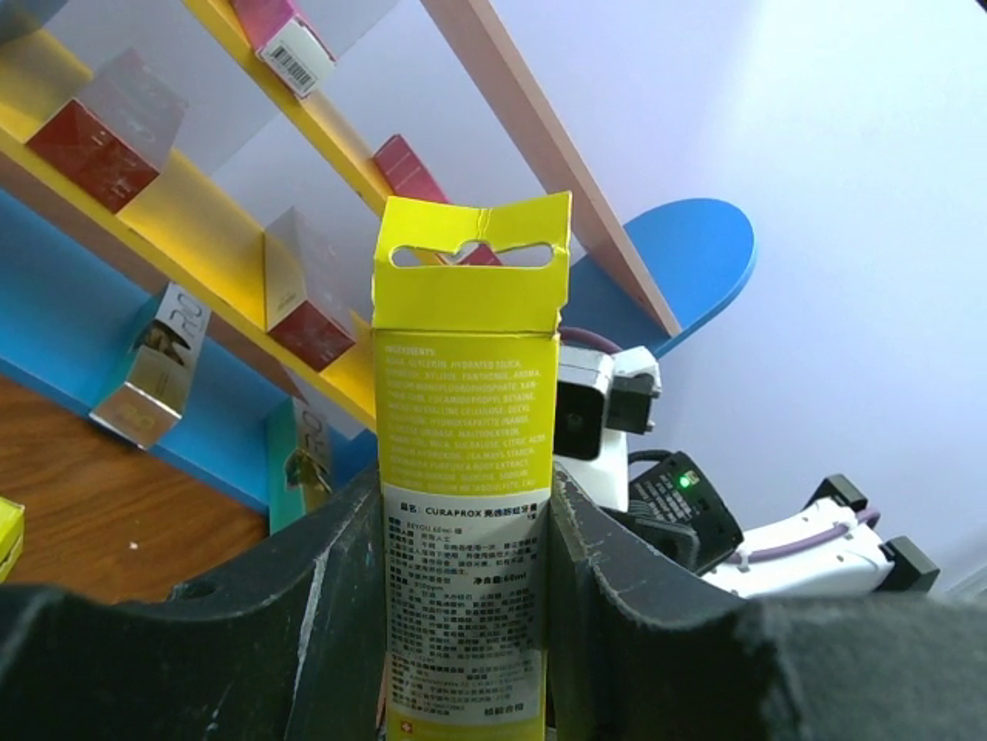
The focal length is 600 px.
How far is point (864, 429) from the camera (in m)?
0.841
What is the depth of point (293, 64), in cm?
34.5
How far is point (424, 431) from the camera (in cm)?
10.9
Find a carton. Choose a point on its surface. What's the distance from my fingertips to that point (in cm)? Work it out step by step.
Where the fingertips would meet: at (470, 475), depth ≈ 14.8 cm
Carton: at (464, 335), depth ≈ 10.5 cm
Forward = object depth - fingertip depth = 10.5 - 14.8 = -4.3 cm
Right of the fingertips ≈ 0.1 cm
Down from the fingertips ≈ -3.1 cm
Distance = √(forward² + right² + down²) = √((-4.3)² + 0.1² + (-3.1)²) = 5.3 cm
